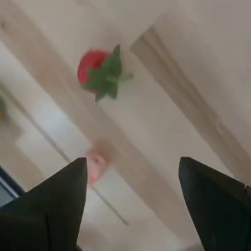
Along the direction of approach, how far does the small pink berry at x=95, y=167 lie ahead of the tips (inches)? 4.2 in
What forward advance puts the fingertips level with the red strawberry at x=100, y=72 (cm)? 7.2 cm
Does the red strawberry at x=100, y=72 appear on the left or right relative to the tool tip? left
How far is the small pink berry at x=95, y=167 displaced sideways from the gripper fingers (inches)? left: 1.1 in
